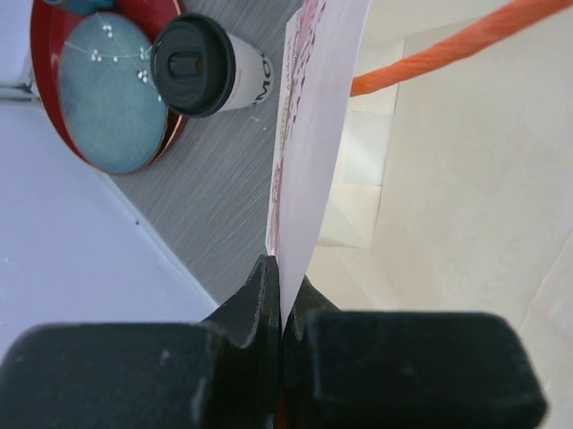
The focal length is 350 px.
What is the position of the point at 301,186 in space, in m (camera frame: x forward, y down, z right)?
(0.105, -0.009, 0.004)

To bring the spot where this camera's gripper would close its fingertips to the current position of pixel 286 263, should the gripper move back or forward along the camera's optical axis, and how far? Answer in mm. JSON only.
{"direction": "back", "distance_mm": 40}

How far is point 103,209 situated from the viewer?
1.950 feet

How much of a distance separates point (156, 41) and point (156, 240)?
1.136 ft

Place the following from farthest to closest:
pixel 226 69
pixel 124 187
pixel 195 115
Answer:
pixel 124 187 → pixel 195 115 → pixel 226 69

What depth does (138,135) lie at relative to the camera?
1.597ft

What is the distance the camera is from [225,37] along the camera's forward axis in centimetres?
29.5

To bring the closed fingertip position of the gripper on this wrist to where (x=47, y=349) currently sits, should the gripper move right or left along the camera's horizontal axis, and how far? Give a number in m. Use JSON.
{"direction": "left", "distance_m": 0.019}

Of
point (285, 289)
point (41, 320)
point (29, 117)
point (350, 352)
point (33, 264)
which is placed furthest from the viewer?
point (29, 117)

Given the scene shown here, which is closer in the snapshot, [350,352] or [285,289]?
[350,352]

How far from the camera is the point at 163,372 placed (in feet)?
0.103

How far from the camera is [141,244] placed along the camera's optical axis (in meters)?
0.597

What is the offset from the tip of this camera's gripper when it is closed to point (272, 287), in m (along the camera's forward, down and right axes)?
(-0.046, 0.003, -0.001)

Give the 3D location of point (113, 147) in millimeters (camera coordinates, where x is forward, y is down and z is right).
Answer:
(507, -101, -253)

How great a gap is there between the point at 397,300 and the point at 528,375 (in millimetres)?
384

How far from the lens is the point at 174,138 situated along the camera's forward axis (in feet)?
1.513

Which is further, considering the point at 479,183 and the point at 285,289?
the point at 479,183

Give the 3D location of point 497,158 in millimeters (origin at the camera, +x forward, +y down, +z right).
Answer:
(326, -54, 196)

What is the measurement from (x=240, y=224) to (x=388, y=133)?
0.222 m

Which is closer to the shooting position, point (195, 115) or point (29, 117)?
point (195, 115)

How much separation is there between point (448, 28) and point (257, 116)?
0.216 m

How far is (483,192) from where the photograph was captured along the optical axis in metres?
0.338

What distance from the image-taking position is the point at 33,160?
1.848ft

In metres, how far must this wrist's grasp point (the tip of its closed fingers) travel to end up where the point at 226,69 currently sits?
0.215

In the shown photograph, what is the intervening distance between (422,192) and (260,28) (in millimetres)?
254

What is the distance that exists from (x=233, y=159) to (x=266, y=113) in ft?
0.247

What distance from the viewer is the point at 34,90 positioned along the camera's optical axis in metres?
0.611
